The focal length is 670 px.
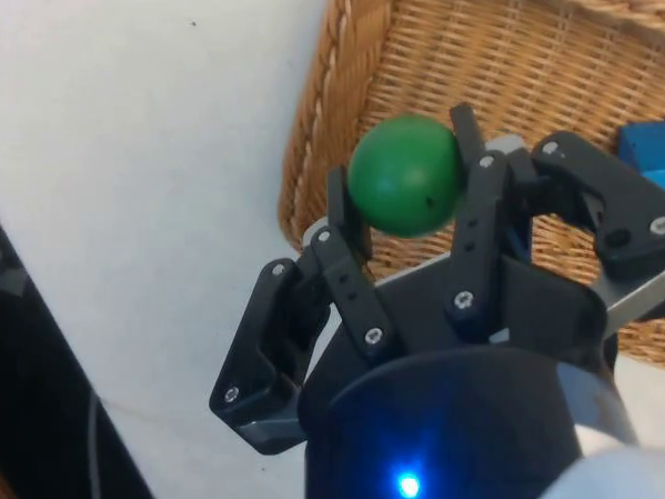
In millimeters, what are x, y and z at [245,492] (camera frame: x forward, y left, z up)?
(642, 82, -232)

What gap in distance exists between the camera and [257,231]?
0.458 metres

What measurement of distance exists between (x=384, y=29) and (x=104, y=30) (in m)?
0.160

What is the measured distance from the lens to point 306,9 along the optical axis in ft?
1.202

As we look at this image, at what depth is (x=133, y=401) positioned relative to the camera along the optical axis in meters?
0.580

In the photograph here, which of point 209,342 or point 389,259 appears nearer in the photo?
point 389,259

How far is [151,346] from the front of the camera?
53.7 centimetres

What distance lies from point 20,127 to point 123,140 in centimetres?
6.7

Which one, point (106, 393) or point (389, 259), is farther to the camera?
point (106, 393)

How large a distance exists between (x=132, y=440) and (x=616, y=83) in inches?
19.34

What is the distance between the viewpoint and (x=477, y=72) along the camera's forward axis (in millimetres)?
363

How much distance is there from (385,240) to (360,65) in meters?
0.106

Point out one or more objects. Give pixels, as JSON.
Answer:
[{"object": "green ball", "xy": [405, 176]}]

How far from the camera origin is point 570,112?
371 mm

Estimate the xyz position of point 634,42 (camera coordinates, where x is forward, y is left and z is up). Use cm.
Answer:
(34.7, -15.2, 10.4)

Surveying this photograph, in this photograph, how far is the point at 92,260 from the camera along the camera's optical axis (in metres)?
0.490

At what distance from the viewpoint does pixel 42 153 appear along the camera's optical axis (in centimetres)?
44.1

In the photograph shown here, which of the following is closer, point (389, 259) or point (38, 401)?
point (389, 259)
